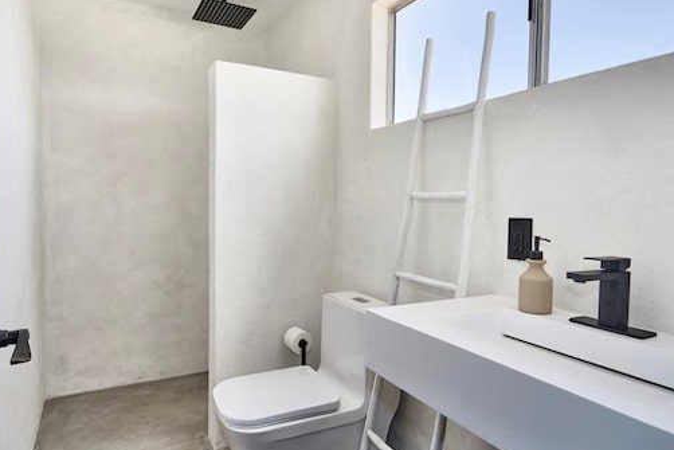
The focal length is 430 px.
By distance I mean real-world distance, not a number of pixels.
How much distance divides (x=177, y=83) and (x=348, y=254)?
1675 millimetres

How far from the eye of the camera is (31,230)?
1.95 m

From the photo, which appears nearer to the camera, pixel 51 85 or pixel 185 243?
pixel 51 85

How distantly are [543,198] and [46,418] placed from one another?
2667mm

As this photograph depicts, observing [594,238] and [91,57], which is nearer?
[594,238]

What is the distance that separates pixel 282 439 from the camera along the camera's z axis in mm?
1547

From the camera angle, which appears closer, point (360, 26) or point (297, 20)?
point (360, 26)

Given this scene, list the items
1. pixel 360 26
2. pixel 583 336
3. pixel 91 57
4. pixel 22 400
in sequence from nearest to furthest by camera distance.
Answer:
1. pixel 583 336
2. pixel 22 400
3. pixel 360 26
4. pixel 91 57

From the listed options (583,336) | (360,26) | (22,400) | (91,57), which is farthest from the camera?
(91,57)

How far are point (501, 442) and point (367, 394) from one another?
0.95 m

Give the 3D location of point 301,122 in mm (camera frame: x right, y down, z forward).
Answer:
(-193, -541, 2247)

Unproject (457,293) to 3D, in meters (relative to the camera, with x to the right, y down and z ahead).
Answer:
(0.40, 0.23, 1.47)

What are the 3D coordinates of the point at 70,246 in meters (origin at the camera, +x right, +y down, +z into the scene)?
(-1.63, 0.13, 2.52)

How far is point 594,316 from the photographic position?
1.23 metres

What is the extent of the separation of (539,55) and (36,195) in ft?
7.88

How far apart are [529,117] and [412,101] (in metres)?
0.72

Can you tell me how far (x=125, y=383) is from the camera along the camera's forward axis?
2711mm

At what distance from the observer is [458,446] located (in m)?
1.62

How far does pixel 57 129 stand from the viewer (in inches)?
96.4

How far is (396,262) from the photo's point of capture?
5.68 feet

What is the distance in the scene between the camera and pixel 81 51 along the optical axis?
2.49 meters

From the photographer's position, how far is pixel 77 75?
8.15 feet

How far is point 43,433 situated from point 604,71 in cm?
284
